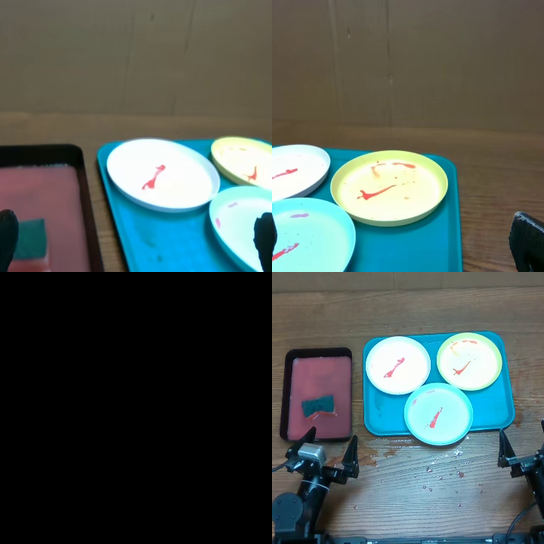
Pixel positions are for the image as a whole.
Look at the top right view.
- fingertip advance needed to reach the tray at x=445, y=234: 0.161 m
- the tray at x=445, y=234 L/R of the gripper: right
